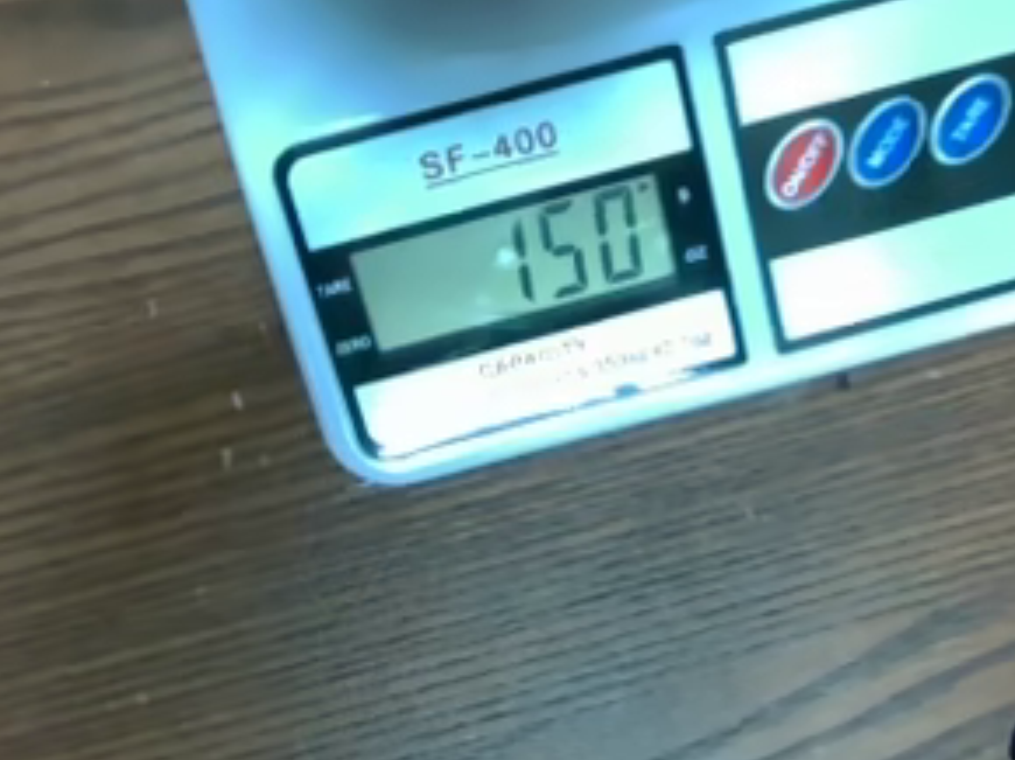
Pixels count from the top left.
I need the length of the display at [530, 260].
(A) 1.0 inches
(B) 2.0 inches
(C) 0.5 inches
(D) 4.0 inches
(B) 2.0 inches
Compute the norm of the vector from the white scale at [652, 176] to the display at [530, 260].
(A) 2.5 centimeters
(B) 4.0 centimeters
(A) 2.5 centimeters
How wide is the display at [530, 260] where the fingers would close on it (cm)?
1.8 centimeters
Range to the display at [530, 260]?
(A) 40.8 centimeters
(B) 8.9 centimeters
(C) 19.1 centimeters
(C) 19.1 centimeters
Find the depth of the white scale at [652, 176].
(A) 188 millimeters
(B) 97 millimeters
(A) 188 millimeters
